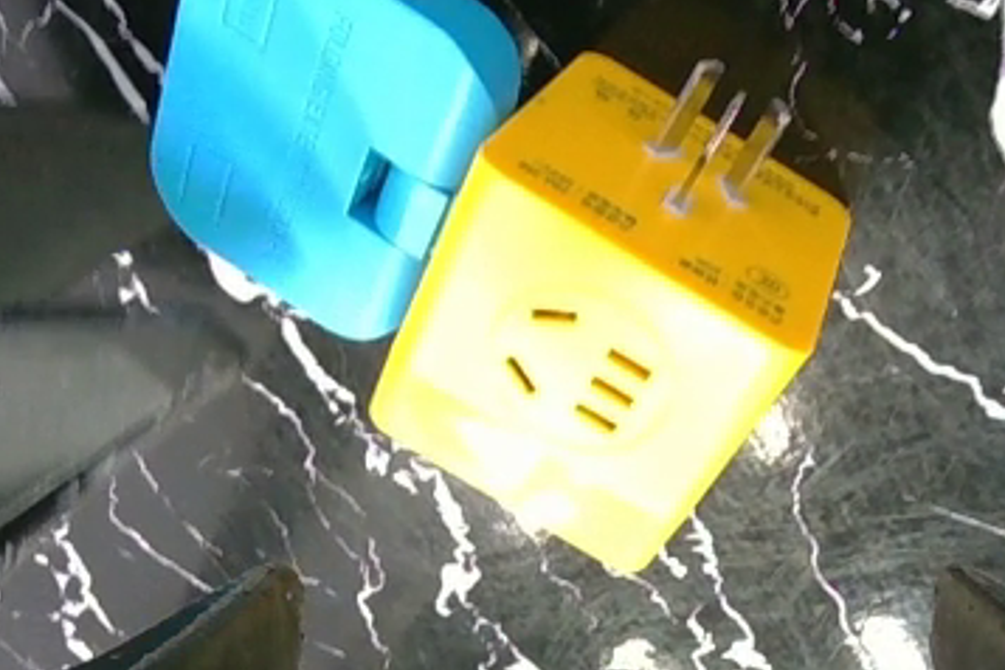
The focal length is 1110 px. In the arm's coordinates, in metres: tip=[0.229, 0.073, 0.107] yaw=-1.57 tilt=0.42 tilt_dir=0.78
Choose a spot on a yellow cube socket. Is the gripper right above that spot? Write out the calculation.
Yellow cube socket: pixel (629, 271)
Where the gripper would land: (685, 439)
Gap right in the picture ≈ -0.010 m
Gap up in the picture ≈ 0.029 m
Picture right, in the arm's axes = (cos(yaw), sin(yaw)) = (cos(-1.57), sin(-1.57)) = (0.001, -1.000)
Picture up, in the arm's axes = (-sin(yaw), cos(yaw)) = (1.000, 0.001)
Move = gap right × picture right + gap up × picture up = -0.010 × (0.001, -1.000) + 0.029 × (1.000, 0.001) = (0.029, 0.010) m
Goal = tip + move = (0.229, 0.073) + (0.029, 0.010) = (0.258, 0.083) m
Distance to move = √(0.029² + 0.010²) = 0.031 m
Lined up (within 0.02 m)? 0.031 ≥ 0.02, so no
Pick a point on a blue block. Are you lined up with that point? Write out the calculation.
Blue block: pixel (336, 80)
Where the gripper would land: (685, 439)
Gap right in the picture ≈ -0.063 m
Gap up in the picture ≈ 0.050 m
Picture right, in the arm's axes = (cos(yaw), sin(yaw)) = (cos(-1.57), sin(-1.57)) = (0.001, -1.000)
Picture up, in the arm's axes = (-sin(yaw), cos(yaw)) = (1.000, 0.001)
Move = gap right × picture right + gap up × picture up = -0.063 × (0.001, -1.000) + 0.050 × (1.000, 0.001) = (0.050, 0.063) m
Goal = tip + move = (0.229, 0.073) + (0.050, 0.063) = (0.279, 0.136) m
Distance to move = √(0.050² + 0.063²) = 0.080 m
Lined up (within 0.02 m)? 0.080 ≥ 0.02, so no
